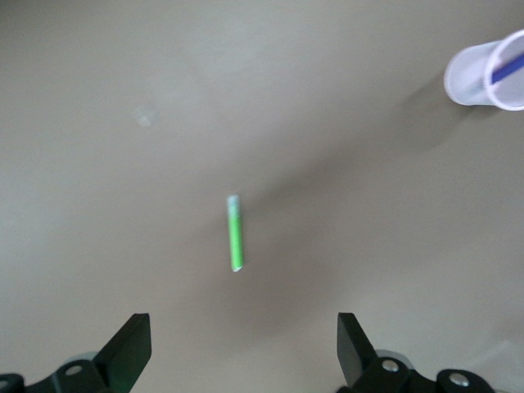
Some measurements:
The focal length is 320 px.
Where along the depth axis is the green pen, counting from the camera?
Answer:
0.523 metres
Right or left: which way to slide the gripper toward the green pen?
Answer:
left
